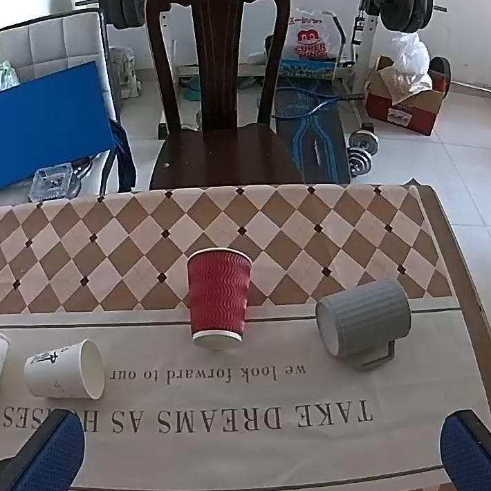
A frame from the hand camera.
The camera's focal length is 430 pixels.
I need to know which of the white paper cup at pixel (x=71, y=371) and the red paper cup at pixel (x=217, y=272) is farther from the camera.
a. the red paper cup
b. the white paper cup
a. the red paper cup
For this image, determine the depth of the grey ribbed mug at pixel (x=359, y=321).
a. 0.298 meters
b. 0.501 meters
b. 0.501 meters
How long is the red paper cup at pixel (x=217, y=272) in actual size?
a. 0.072 meters
b. 0.224 meters
c. 0.127 meters
c. 0.127 meters
